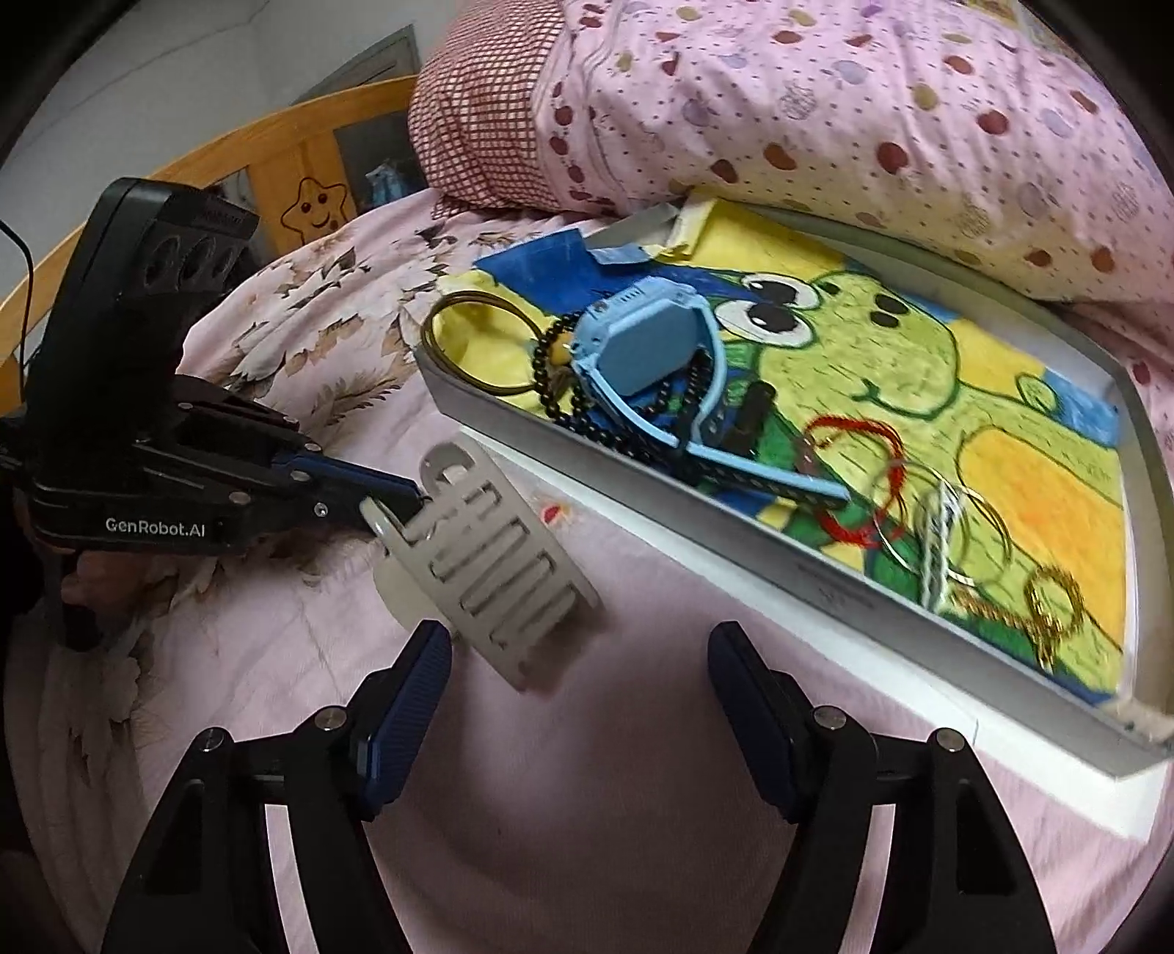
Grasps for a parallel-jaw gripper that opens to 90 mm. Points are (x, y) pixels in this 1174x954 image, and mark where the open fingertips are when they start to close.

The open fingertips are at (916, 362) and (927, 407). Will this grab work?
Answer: No

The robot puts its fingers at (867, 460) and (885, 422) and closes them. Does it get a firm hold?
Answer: Yes

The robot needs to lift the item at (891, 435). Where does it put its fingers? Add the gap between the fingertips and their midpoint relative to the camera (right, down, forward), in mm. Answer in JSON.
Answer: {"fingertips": [[858, 457], [866, 412]], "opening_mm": 28, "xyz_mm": [109, -30, 147]}

